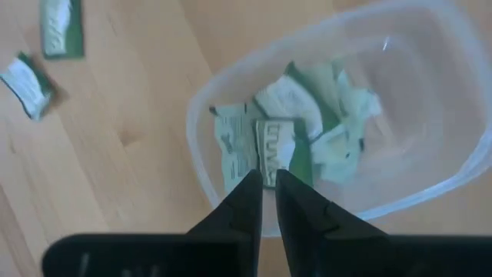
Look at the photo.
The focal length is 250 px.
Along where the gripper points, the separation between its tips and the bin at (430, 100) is 57 millimeters.
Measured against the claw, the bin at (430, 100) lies right.
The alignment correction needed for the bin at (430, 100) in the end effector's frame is 104 millimeters to the right and 24 millimeters up.
